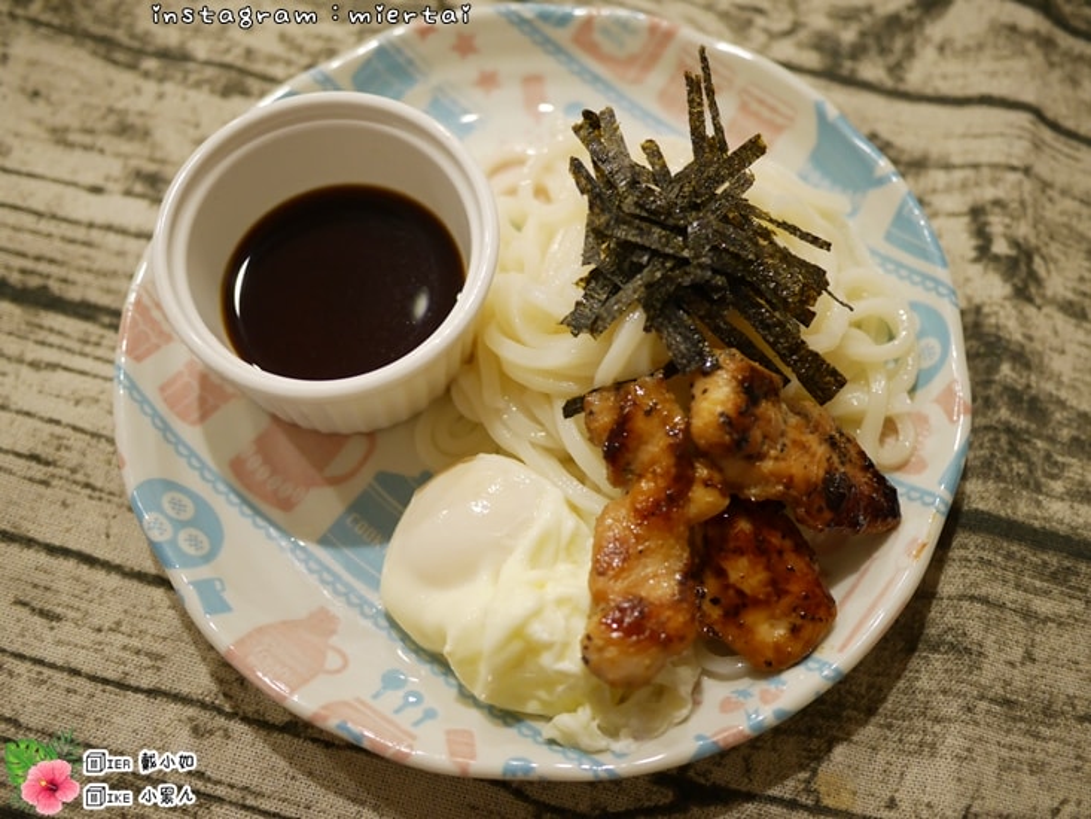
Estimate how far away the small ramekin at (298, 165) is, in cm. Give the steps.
Endpoints: (149, 262), (496, 262)
Actual size ≈ 9.2 cm
Apparent size = 496 - 149 = 347 px
Focal length ≈ 1260 px
Depth = focal length * actual size / apparent size = 1260 * 9.2 / 347 = 33.4 cm
